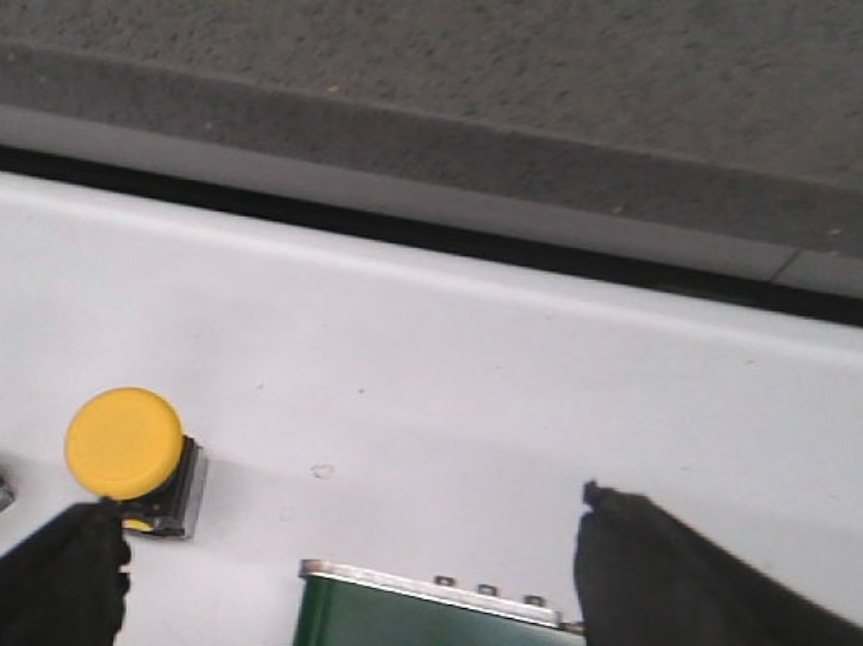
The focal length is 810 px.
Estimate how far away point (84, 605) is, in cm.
9.9
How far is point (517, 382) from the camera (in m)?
0.357
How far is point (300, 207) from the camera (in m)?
0.392
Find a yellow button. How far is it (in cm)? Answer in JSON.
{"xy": [124, 437], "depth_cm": 26.9}
